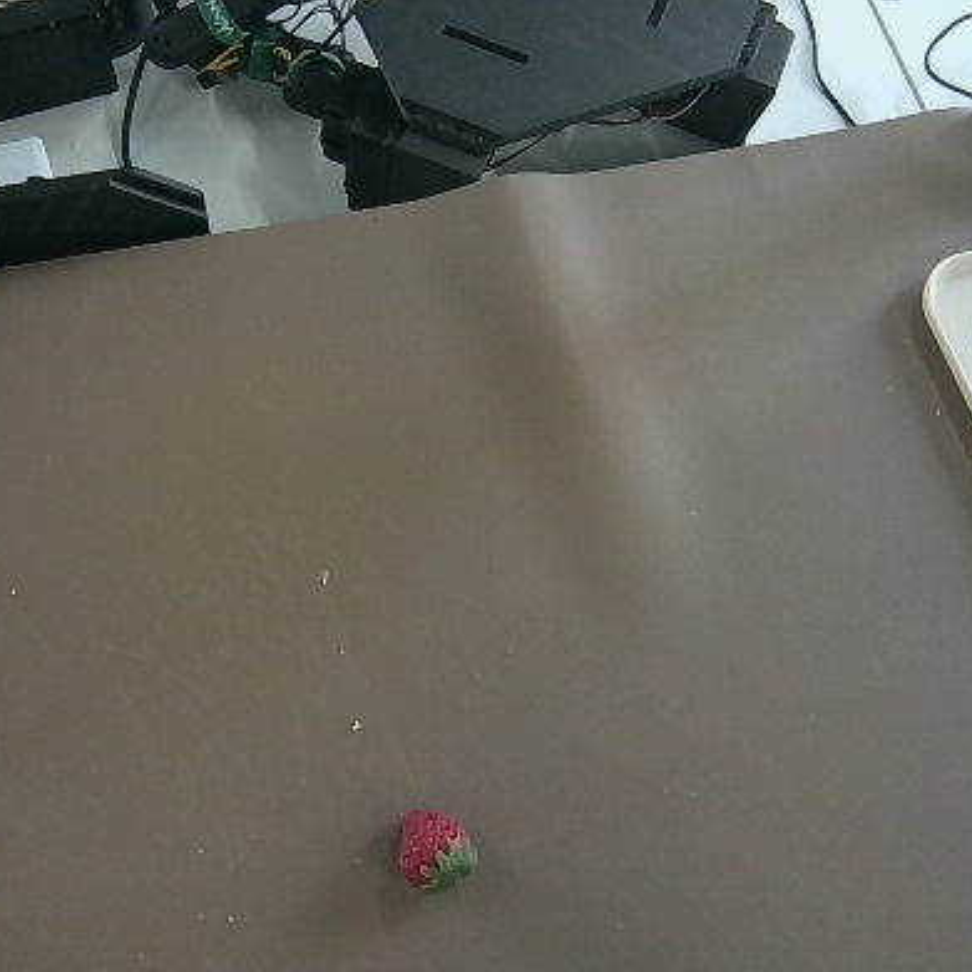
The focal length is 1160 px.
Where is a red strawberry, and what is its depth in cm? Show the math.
Pixel: (436, 848)
Edge pixels: (401, 851), (476, 851)
Span in the image = 476 - 401 = 75 px
Physical span ~ 3.2 cm
Depth = focal length * physical span / span in the image = 1160 * 3.2 / 75 = 49.5 cm
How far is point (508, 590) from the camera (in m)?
0.571
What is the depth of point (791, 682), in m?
0.566
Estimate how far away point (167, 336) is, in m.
0.610
